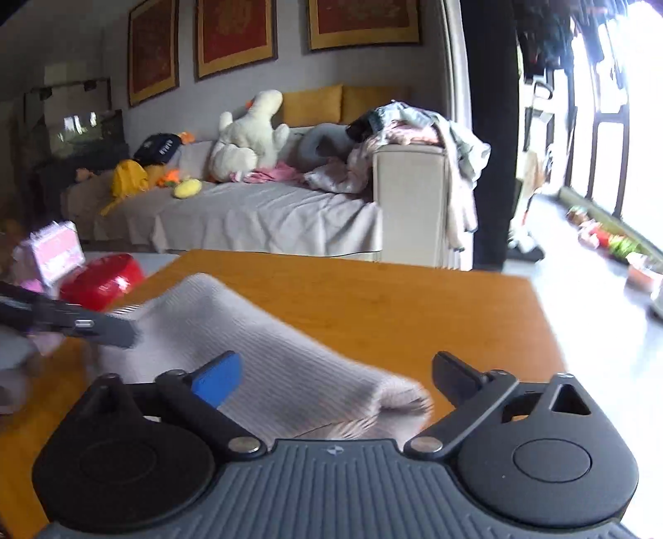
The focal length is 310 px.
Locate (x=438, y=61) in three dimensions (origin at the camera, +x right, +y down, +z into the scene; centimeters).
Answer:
(51.0, -107.6, 118.3)

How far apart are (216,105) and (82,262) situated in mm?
1573

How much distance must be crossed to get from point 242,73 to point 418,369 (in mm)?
2202

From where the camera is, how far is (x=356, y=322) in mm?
327

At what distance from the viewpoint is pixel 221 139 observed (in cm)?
168.0

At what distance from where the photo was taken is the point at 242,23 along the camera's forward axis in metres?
1.519

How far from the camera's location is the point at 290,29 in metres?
1.484

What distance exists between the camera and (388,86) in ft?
4.892

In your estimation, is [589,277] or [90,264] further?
[589,277]

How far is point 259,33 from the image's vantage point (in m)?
1.535

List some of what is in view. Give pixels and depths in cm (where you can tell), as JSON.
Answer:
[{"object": "sofa", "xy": [265, 212], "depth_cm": 116.4}, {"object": "table", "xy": [394, 303], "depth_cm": 35.7}, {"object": "pink box", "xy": [54, 249]}, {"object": "red container", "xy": [104, 282], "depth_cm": 53.3}]

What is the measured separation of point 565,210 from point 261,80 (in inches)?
129.55

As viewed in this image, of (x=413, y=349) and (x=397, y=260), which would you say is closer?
(x=413, y=349)

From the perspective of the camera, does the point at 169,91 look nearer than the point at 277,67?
No

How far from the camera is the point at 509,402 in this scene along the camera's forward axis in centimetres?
7.2

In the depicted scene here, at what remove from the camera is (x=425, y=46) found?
1.333m

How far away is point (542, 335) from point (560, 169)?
161.61 inches

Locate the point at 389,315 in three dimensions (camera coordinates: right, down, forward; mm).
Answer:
(60, 39, 335)
